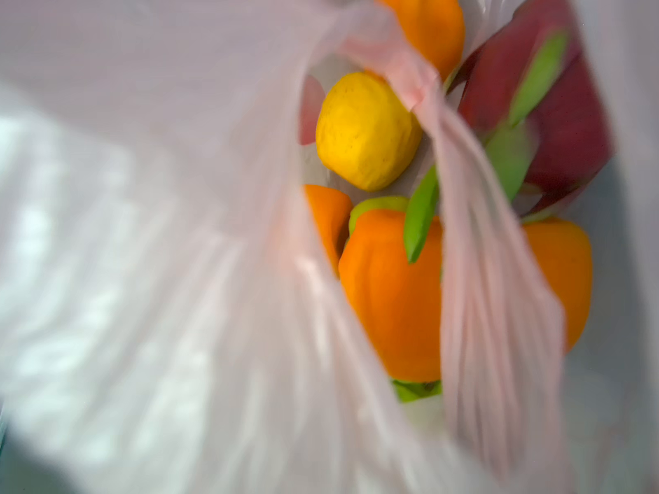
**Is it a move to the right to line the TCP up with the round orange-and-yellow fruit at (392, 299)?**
Yes

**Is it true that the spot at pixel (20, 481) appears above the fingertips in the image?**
No

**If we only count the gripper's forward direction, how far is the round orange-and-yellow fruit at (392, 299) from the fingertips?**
About 1 inch

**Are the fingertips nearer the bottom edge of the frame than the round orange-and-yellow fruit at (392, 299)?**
Yes

